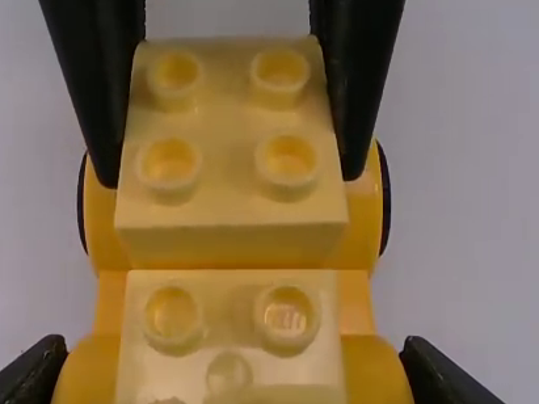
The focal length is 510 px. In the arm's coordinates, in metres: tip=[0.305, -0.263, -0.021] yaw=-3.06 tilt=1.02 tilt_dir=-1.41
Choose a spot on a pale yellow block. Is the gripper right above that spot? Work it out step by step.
Pale yellow block: at (231, 386)
Where the gripper would land: (228, 366)
Error right in the image ≈ 0.003 m
Error up in the image ≈ -0.008 m
Image right, in the arm's axes = (cos(yaw), sin(yaw)) = (cos(-3.06), sin(-3.06)) = (-0.997, -0.082)
Image up, in the arm's axes = (-sin(yaw), cos(yaw)) = (0.082, -0.997)
Move = error right × image right + error up × image up = 0.003 × (-0.997, -0.082) + (-0.008) × (0.082, -0.997) = (-0.004, 0.008) m
Goal = tip + move = (0.305, -0.263) + (-0.004, 0.008) = (0.301, -0.255) m
Length of the move = √((-0.004)² + 0.008²) = 0.009 m
Lined up (within 0.02 m)? 0.009 < 0.02, so yes
